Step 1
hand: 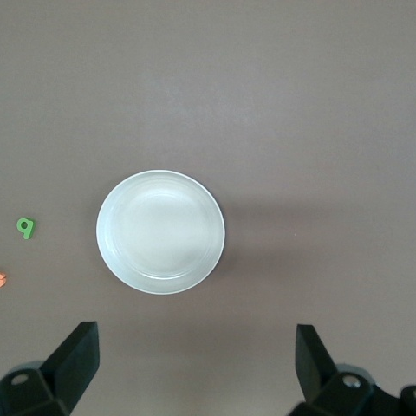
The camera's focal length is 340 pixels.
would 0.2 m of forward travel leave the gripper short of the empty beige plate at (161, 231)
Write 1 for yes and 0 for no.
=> 1
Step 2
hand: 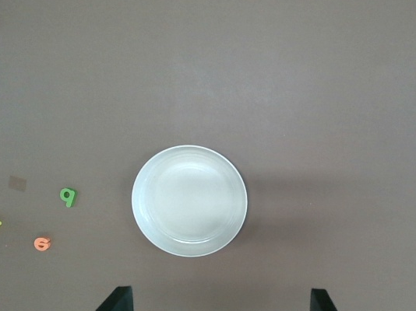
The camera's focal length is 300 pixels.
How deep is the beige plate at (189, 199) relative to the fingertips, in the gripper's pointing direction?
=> 0.378 m
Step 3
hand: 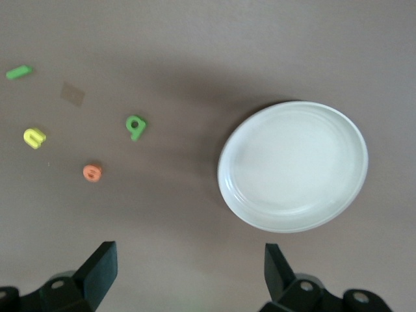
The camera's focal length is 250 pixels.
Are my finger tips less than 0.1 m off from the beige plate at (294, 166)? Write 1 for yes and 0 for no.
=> 0
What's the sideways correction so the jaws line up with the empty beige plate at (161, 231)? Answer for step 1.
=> 0.083 m left
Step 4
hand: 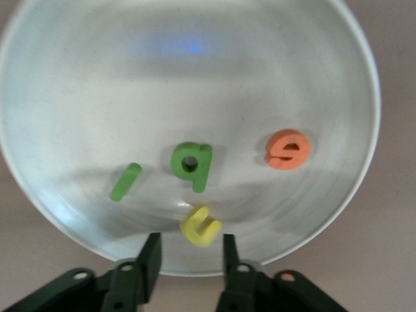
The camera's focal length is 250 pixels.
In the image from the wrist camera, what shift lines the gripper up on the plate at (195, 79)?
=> 0.003 m right, 0.104 m up
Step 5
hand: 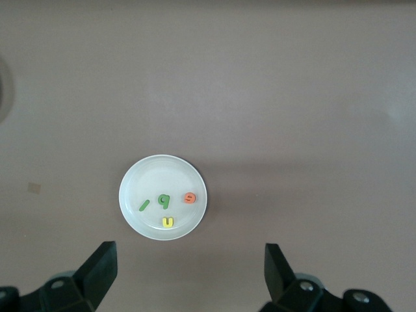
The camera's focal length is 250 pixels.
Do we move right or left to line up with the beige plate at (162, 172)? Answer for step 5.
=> Left
